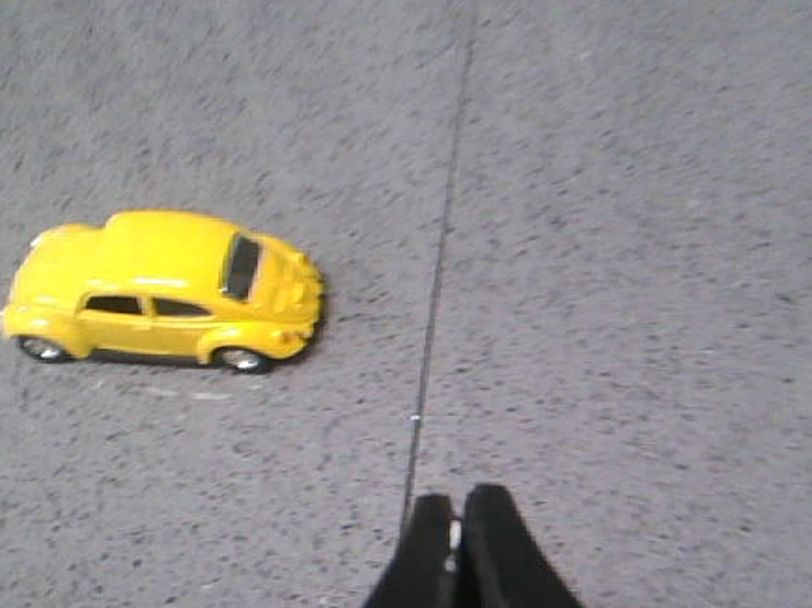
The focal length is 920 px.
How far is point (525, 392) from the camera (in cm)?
30.5
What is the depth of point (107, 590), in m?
0.271
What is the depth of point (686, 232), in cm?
34.1
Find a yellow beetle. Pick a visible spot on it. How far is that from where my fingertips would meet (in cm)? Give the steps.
Where the fingertips would meet: pixel (478, 562), depth ≈ 11.7 cm
Yellow beetle: pixel (159, 284), depth ≈ 29.2 cm
Forward = object depth - fingertip depth = 29.2 - 11.7 = 17.5 cm
Right of the fingertips ≈ -9.7 cm
Down from the fingertips ≈ -4.0 cm
Straight-line distance = sqrt(forward^2 + right^2 + down^2) = sqrt(17.5^2 + (-9.7)^2 + (-4.0)^2) = 20.4 cm
